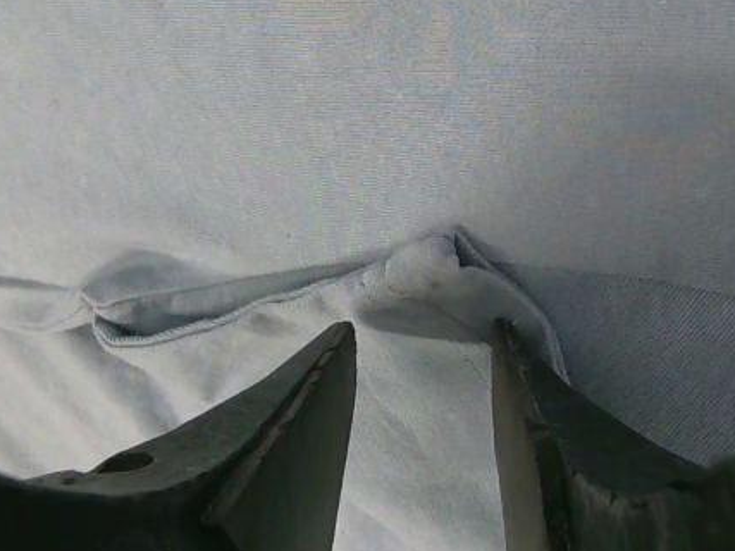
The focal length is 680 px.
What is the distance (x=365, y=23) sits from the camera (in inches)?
5.06

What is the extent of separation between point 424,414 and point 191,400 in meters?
0.08

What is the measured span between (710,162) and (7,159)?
0.19 metres

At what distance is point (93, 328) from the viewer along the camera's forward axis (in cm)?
21.9

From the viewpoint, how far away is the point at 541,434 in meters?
0.08

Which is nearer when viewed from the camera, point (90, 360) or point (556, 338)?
point (556, 338)

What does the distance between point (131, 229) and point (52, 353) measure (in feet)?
0.27

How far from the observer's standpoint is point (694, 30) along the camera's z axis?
100 millimetres

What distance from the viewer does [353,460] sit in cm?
19.6

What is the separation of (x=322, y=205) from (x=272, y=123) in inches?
0.83

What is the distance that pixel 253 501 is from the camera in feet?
0.26

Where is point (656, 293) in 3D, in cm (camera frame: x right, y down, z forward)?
(5.6, 0.4, 12.6)

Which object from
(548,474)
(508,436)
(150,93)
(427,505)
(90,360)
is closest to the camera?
(548,474)

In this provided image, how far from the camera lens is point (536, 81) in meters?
0.12

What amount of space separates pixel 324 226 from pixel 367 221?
0.01 metres

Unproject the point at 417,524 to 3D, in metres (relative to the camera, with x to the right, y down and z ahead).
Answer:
(0.015, 0.072, 0.197)

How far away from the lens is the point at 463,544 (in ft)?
0.63

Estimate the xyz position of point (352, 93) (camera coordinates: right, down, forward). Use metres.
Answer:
(-0.003, -0.037, 0.137)

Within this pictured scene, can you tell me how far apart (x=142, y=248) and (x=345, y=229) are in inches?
2.74

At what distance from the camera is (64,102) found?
18.2cm

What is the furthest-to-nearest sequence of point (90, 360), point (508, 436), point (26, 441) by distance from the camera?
point (26, 441), point (90, 360), point (508, 436)

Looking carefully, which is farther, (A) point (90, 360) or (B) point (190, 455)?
(A) point (90, 360)

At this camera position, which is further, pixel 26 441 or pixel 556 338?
pixel 26 441
